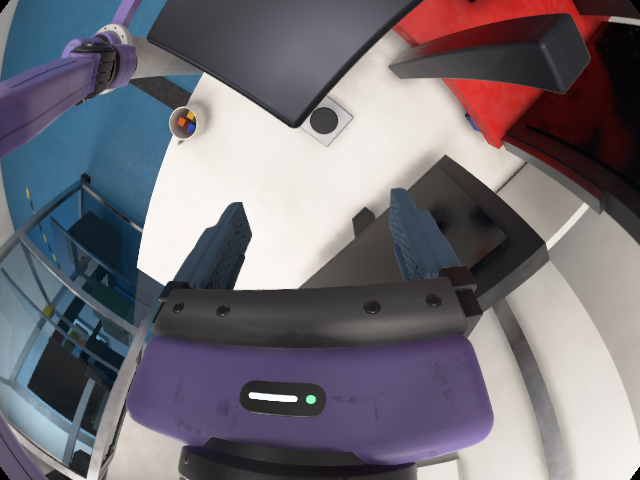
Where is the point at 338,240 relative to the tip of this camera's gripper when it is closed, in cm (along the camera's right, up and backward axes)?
(6.4, -2.0, -63.4)

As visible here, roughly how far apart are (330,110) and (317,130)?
0.060 metres

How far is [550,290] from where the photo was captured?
17.92 inches

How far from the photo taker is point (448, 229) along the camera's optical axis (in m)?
0.358

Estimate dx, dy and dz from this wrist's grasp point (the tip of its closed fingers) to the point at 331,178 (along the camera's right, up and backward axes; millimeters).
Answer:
(35, 157, -503)

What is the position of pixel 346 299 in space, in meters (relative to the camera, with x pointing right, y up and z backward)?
(0.007, -0.017, -0.064)

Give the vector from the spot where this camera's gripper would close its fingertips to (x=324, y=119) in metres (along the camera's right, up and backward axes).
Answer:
(0.013, 0.275, -0.371)

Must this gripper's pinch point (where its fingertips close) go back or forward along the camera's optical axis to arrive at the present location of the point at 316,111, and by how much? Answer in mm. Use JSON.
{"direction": "forward", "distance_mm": 359}

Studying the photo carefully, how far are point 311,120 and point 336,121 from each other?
0.061m

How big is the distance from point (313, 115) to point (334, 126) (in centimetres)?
5.8

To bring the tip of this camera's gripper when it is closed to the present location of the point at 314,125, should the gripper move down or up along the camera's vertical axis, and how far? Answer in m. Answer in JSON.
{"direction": "up", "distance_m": 0.263}

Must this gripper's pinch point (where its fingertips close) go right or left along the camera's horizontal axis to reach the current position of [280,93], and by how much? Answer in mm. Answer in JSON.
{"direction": "left", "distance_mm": 23}

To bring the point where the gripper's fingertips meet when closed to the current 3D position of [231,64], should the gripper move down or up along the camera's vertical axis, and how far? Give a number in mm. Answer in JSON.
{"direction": "up", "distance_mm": 97}

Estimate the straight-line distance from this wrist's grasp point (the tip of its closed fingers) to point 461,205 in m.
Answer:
0.323

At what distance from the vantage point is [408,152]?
0.597 metres

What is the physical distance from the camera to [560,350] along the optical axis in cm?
34.4

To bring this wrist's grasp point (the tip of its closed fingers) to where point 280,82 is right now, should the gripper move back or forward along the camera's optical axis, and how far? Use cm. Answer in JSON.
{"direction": "back", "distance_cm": 2.6}

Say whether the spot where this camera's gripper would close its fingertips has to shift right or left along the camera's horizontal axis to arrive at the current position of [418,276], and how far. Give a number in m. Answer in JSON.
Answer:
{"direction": "right", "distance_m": 0.045}

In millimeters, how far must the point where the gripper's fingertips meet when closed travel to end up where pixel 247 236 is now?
49

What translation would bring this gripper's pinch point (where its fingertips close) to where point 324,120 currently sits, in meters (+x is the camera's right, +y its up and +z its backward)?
(0.013, 0.273, -0.373)
